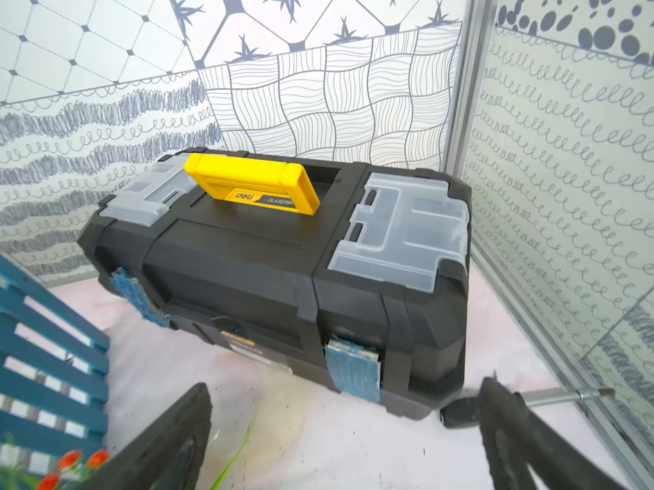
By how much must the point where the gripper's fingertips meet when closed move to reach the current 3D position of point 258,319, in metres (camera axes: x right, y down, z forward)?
(-0.068, 0.014, 0.160)

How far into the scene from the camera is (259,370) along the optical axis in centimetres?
35.7

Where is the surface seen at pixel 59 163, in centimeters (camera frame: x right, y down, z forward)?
(-39.2, -11.2, 42.3)

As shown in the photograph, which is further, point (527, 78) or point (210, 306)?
point (527, 78)

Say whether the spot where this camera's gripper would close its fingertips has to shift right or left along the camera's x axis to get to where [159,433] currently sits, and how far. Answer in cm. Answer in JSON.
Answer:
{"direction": "left", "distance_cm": 4.9}

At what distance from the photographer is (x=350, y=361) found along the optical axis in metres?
0.214

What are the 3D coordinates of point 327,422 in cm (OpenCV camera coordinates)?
(0.2, 18.2, 30.6)

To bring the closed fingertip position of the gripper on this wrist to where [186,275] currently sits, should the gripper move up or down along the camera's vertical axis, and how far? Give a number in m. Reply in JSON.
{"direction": "up", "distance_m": 0.023}

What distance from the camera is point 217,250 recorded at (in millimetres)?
246

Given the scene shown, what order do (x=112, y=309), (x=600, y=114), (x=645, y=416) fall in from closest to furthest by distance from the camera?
1. (x=600, y=114)
2. (x=645, y=416)
3. (x=112, y=309)

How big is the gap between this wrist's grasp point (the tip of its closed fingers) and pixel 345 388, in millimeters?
171

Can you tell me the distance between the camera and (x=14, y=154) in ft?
1.333

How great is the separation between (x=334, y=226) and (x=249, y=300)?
0.307 ft

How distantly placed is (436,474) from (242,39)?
51.4 centimetres

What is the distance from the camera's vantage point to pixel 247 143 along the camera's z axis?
0.447 metres

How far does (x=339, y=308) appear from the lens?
19.9cm

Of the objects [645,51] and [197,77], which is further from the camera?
[197,77]

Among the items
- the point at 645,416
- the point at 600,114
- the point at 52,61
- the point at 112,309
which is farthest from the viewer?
the point at 112,309

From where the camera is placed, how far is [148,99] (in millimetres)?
388

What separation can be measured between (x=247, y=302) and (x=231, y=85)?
0.304 m

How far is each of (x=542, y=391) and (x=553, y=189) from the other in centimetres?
22.1

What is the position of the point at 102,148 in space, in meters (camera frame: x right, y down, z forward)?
(-0.329, -0.132, 0.419)

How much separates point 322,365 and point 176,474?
16.6 cm

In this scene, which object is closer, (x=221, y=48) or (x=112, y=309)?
(x=221, y=48)

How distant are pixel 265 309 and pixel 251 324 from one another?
4.5 cm

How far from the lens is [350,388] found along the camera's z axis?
0.802 ft

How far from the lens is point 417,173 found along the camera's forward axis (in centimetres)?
27.7
